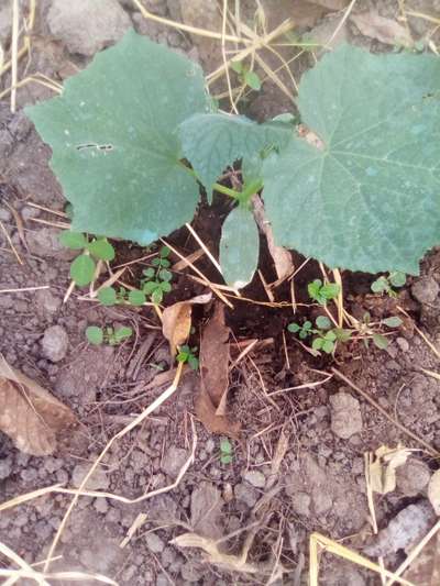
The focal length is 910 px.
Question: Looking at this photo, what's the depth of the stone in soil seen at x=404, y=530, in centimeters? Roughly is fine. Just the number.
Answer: 39

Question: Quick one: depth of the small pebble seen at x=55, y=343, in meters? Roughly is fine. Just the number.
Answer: 0.40

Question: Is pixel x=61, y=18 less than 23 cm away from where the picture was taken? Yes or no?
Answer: no

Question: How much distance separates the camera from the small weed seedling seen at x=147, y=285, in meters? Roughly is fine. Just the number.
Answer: 0.40

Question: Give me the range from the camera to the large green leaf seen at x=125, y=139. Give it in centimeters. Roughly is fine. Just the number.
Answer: 37

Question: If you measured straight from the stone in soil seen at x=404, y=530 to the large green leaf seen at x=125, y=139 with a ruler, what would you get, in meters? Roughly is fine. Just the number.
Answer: 0.20

